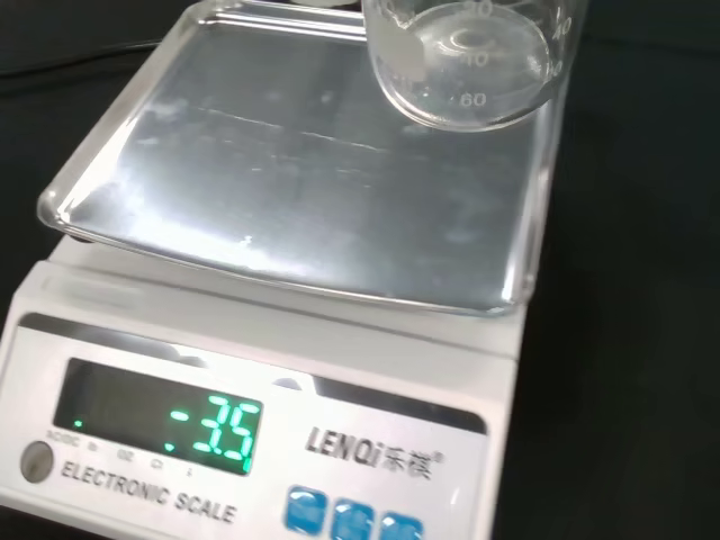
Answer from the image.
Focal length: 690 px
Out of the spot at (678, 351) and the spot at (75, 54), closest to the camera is the spot at (678, 351).
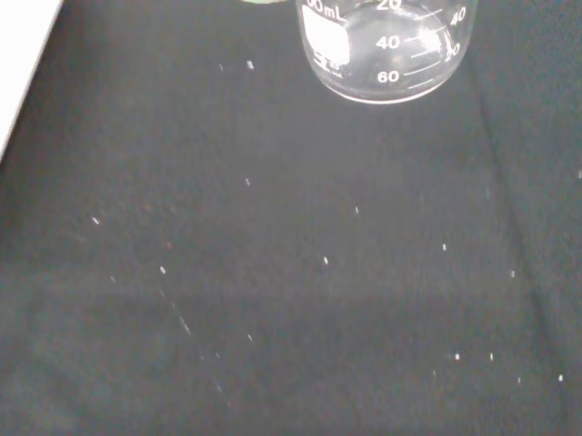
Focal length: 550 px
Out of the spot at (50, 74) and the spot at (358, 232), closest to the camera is the spot at (358, 232).
